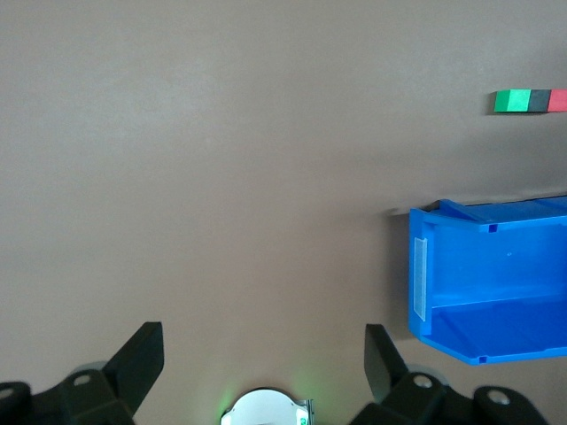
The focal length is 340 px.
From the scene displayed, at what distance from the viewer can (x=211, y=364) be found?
2.330ft

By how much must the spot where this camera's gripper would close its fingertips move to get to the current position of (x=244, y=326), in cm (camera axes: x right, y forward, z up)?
(-7.4, 52.5, -15.9)

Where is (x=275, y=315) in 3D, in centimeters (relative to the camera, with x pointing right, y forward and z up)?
(-2.0, 68.5, -19.8)

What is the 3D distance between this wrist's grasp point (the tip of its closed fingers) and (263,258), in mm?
490

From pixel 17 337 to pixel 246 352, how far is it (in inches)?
18.10

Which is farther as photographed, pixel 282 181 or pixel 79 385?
pixel 282 181

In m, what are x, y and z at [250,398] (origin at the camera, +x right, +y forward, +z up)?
(-0.075, 0.722, -0.386)

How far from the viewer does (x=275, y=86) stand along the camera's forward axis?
57.4 cm

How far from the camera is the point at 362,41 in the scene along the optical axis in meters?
0.559

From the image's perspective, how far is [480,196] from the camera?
63.2cm

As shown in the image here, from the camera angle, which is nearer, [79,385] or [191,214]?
[79,385]

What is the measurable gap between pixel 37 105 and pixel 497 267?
88.7 cm

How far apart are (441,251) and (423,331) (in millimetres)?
155

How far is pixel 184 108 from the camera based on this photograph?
579 millimetres

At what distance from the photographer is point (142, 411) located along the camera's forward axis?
736 mm

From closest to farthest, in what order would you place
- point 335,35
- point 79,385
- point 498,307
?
point 79,385 → point 335,35 → point 498,307

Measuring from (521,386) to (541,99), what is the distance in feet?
1.971

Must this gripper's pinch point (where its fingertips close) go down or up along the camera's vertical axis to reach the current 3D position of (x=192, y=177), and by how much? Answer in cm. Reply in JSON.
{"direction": "up", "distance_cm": 13.1}

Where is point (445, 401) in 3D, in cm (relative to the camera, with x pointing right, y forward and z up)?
(4.7, 9.9, -5.4)

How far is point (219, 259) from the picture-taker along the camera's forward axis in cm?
65.1

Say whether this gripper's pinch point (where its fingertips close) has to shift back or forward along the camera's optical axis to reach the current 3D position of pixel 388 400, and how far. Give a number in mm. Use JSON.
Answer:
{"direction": "back", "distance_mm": 68}

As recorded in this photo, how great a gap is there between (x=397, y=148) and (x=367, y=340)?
1.679 feet

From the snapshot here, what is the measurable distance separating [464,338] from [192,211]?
1.767ft

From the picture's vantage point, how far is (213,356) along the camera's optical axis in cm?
70.5

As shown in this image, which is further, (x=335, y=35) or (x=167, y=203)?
(x=167, y=203)

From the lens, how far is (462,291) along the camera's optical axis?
2.234 ft

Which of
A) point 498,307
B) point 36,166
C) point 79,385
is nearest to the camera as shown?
point 79,385
